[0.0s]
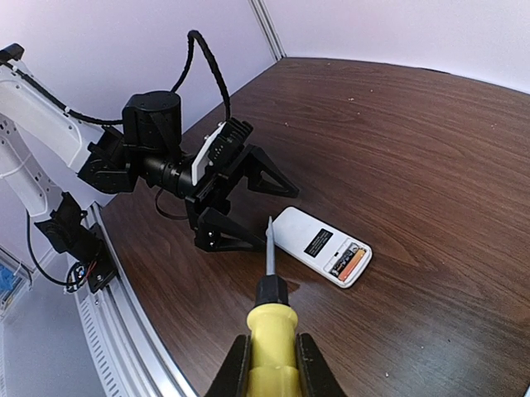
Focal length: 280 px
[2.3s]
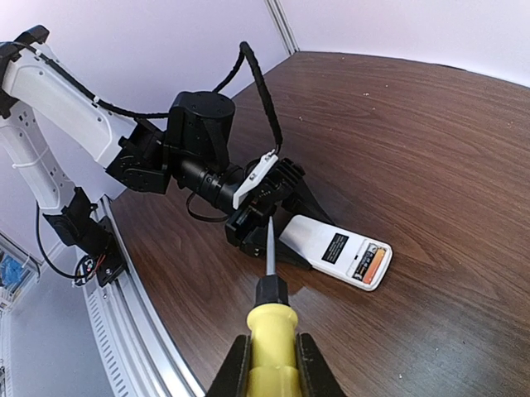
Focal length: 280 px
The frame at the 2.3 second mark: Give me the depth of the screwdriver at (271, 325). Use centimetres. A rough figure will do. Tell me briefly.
It's 8 centimetres away.
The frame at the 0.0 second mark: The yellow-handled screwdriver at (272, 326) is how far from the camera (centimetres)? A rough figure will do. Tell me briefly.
Close to 9 centimetres.
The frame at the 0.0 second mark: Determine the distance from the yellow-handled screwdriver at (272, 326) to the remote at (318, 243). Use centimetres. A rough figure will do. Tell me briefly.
Around 24 centimetres.
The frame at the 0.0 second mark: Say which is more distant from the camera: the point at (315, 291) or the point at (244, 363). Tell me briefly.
It would be the point at (315, 291).
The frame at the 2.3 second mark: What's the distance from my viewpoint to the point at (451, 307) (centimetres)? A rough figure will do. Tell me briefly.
It's about 22 centimetres away.
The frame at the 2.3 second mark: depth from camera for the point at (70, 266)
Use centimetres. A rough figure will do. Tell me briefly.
It's about 52 centimetres away.
